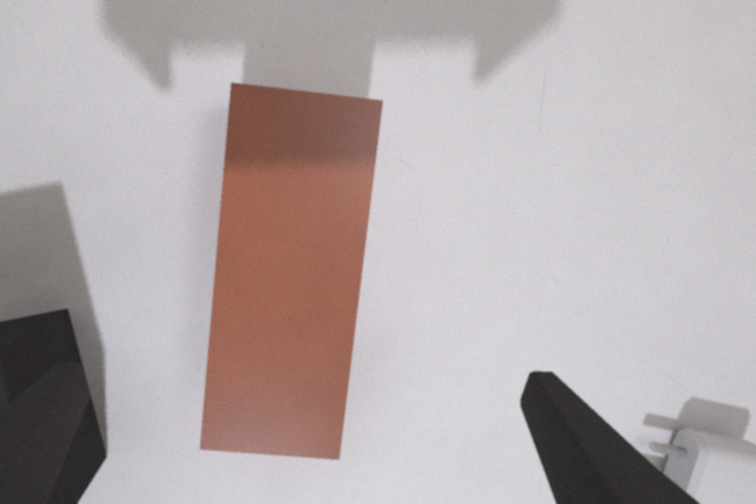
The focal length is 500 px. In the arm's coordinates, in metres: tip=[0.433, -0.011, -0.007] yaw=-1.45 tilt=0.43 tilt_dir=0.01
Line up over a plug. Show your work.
Plug: pixel (714, 466)
Spot straight below the gripper: (299, 326)
Error right in the image ≈ 0.179 m
Error up in the image ≈ -0.070 m
Image right, in the arm's axes = (cos(yaw), sin(yaw)) = (cos(-1.45), sin(-1.45)) = (0.121, -0.993)
Image up, in the arm's axes = (-sin(yaw), cos(yaw)) = (0.993, 0.121)
Move = error right * image right + error up * image up = 0.179 * (0.121, -0.993) + (-0.070) * (0.993, 0.121) = (-0.048, -0.186) m
Goal = tip + move = (0.433, -0.011) + (-0.048, -0.186) = (0.385, -0.197) m
Length of the move = sqrt((-0.048)^2 + (-0.186)^2) = 0.192 m
Lined up before moving (within 0.02 m)? 0.192 >= 0.02, so no
